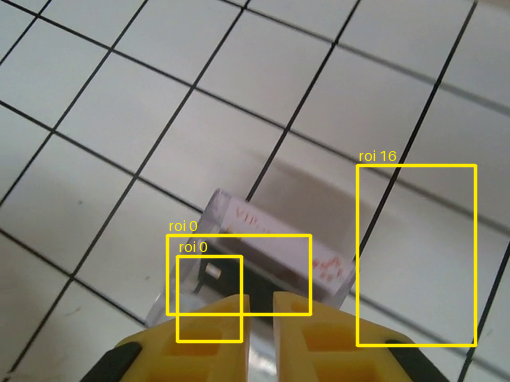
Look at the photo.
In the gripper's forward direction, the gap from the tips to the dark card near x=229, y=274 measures 9.3 cm.
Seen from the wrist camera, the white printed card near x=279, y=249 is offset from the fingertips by 1.3 cm to the right.
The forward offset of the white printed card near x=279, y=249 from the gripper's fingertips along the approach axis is 9.6 cm.
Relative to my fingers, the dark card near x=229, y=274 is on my left.
